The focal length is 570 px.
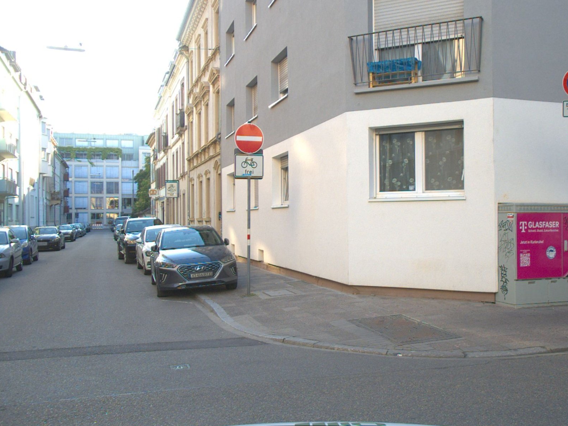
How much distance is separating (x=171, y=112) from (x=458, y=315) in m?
37.5

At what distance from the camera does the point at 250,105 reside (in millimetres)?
19242

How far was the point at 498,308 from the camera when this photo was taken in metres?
9.20

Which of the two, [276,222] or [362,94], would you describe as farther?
[276,222]

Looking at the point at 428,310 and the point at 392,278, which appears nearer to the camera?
the point at 428,310

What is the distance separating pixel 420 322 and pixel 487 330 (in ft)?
3.29

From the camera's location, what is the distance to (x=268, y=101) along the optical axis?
16.5 metres

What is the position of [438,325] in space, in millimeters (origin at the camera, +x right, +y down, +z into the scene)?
(2242, 1556, 8255)

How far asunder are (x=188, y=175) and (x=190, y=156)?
1.09 meters

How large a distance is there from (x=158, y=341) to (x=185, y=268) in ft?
14.1

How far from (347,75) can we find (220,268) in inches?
186

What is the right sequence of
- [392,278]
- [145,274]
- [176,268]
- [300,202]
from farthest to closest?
1. [145,274]
2. [300,202]
3. [176,268]
4. [392,278]

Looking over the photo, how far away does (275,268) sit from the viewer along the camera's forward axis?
53.9ft

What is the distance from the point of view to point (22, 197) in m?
52.7

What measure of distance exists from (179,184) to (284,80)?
2401cm

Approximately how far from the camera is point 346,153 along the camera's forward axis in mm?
11080

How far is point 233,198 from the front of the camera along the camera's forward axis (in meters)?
22.5

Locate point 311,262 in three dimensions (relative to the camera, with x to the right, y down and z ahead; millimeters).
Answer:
(634, 1085, 13191)

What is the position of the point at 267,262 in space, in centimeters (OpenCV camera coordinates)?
(-47, 138, 1691)

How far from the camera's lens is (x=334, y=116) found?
11.7 m

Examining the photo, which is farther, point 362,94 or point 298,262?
point 298,262

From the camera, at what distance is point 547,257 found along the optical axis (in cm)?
947

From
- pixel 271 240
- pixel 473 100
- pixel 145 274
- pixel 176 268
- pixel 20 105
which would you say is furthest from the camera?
pixel 20 105
